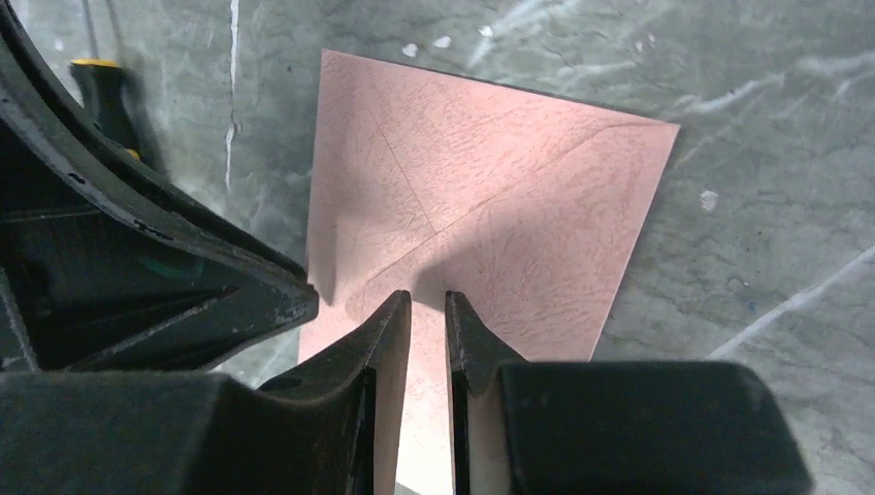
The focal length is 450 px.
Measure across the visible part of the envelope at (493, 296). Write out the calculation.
Physical span ≈ 11.0 cm
Opposite edges: (307, 257), (604, 320)
Apparent span = √((604 − 307)² + (320 − 257)²) = 304 px
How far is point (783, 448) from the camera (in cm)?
3.1
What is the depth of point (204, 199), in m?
0.189
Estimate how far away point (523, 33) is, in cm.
12.1
